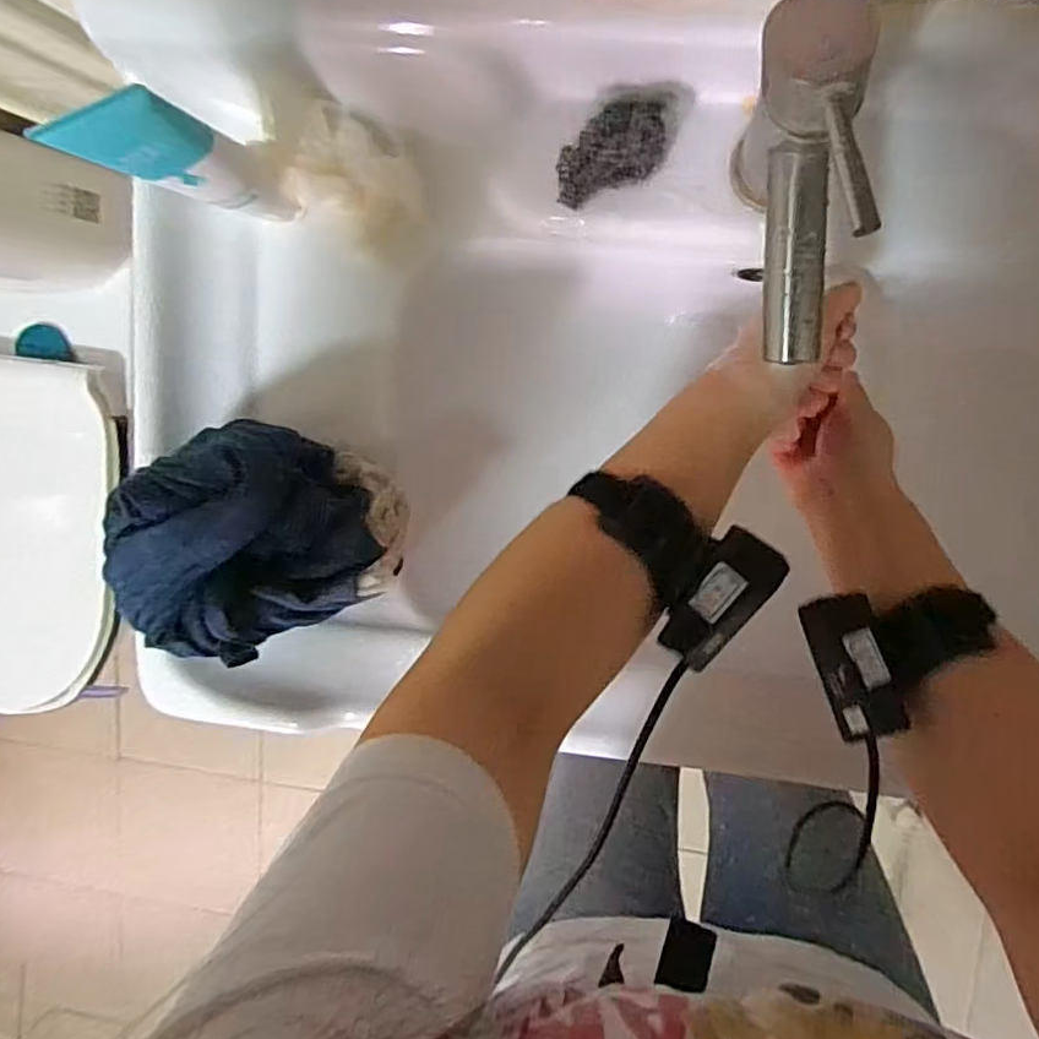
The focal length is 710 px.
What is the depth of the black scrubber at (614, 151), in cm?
43.3
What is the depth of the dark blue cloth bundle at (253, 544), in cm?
45.2
